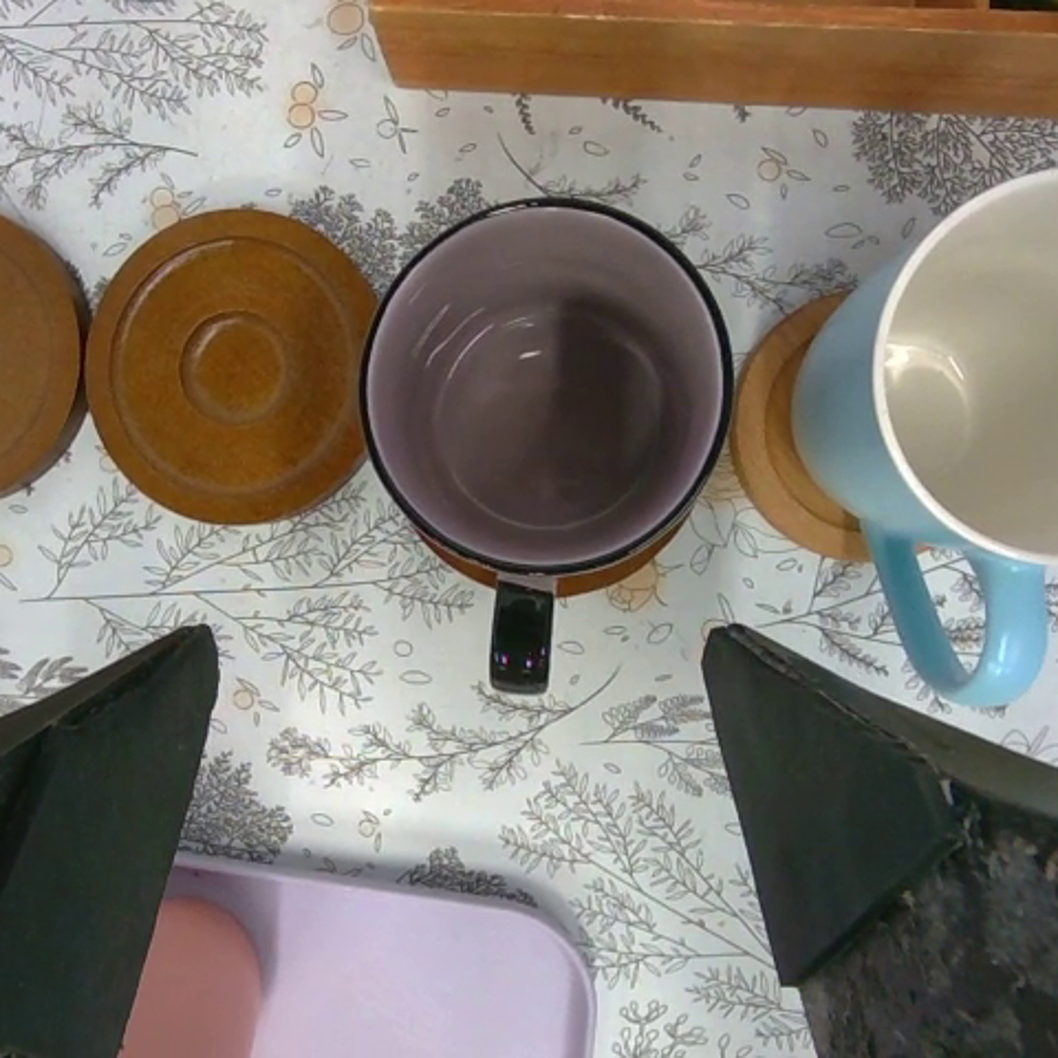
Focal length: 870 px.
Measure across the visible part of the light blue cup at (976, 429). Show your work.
Physical size ~ 11.1 cm
Opposite edges: (976, 199), (976, 704)
Apparent size = 704 - 199 = 505 px
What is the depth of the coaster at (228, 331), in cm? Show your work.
Physical size ~ 10.7 cm
Opposite edges: (214, 520), (242, 210)
Apparent size = sqrt((242 - 214)**2 + (520 - 210)**2) = 311 px
Distance from the camera = focal length * physical size / apparent size = 870 * 10.7 / 311 = 29.9 cm
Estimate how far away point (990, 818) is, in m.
0.069
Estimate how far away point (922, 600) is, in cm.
23.7
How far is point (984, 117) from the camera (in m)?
0.280
